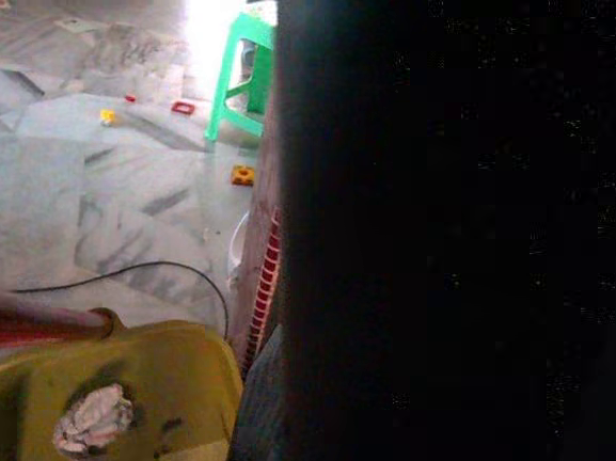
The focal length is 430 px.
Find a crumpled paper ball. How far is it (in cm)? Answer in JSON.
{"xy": [93, 419], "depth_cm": 58.0}
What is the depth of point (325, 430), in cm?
6.6
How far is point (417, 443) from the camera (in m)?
0.063
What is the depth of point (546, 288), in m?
0.060
